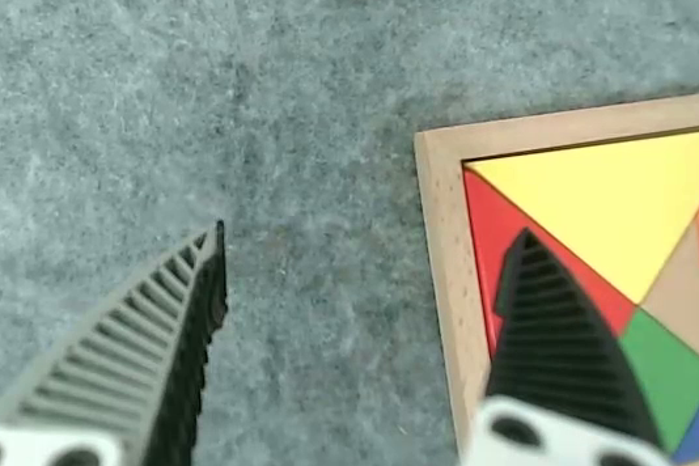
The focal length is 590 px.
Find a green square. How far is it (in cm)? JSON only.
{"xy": [669, 372], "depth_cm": 17.9}
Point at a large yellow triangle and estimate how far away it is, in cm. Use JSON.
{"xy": [619, 203], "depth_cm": 17.9}
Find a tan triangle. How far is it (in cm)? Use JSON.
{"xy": [674, 301], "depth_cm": 18.1}
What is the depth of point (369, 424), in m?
0.170
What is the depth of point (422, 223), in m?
0.176
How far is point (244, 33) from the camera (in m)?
0.169
